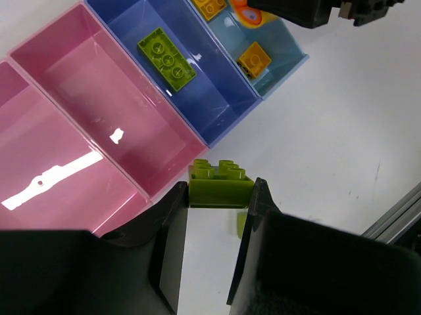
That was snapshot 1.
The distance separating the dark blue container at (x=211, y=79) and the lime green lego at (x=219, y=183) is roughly 0.213 metres.
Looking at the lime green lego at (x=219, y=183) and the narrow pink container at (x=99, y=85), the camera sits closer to the lime green lego.
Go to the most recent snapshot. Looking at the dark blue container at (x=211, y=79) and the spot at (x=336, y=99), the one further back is the spot at (x=336, y=99).
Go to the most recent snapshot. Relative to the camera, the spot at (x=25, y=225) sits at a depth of 0.271 metres.
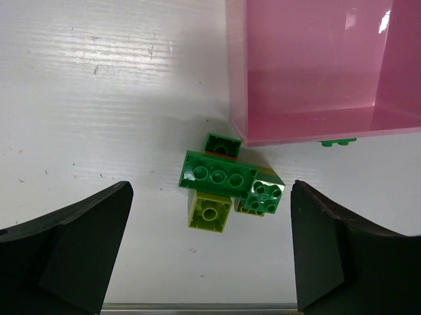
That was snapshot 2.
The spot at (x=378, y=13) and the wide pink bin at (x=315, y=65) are 0.066 metres apart.
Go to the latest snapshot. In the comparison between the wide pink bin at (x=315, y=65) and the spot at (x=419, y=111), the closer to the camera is the spot at (x=419, y=111).
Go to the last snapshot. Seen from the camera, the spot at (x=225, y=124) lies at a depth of 0.249 metres.
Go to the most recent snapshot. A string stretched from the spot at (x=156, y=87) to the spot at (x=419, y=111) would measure 0.218 metres.
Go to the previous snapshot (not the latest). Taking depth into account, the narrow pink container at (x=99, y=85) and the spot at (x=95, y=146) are 0.093 metres apart.
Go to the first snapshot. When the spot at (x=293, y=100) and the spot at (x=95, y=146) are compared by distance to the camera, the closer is the spot at (x=95, y=146).
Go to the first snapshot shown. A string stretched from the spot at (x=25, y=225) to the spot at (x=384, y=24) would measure 0.560 metres.
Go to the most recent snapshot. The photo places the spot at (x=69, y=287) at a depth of 0.086 metres.
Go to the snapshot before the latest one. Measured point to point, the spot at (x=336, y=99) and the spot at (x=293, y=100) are 0.077 metres apart.
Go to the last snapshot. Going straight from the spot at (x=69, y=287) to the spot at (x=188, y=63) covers 0.192 metres.
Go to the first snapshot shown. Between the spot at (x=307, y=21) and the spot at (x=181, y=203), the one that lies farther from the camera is the spot at (x=307, y=21).
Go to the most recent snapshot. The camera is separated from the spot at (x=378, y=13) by 0.223 metres.
